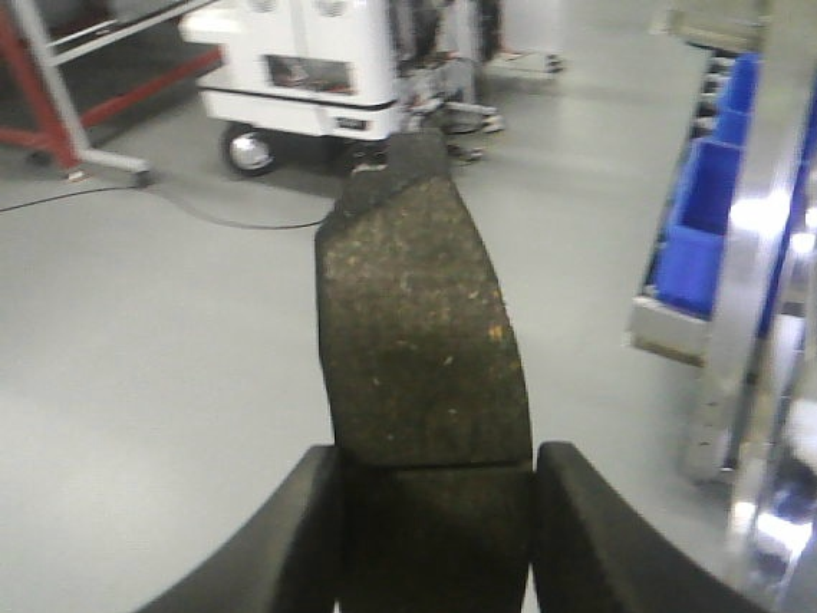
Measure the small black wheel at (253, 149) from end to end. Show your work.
Real size ≈ 17.4 cm
Endpoints: (221, 149), (274, 149)
Size in pixels = 274 - 221 = 53 px
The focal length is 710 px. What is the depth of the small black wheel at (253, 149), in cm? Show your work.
Distance = focal length × real size / size in pixels = 710 × 17.4 / 53 = 233.1 cm
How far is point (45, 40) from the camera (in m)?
2.246
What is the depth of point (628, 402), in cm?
150.5
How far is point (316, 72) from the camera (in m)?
2.057
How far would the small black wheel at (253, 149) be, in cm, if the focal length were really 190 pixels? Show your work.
Distance = focal length × real size / size in pixels = 190 × 17.4 / 53 = 62.4 cm
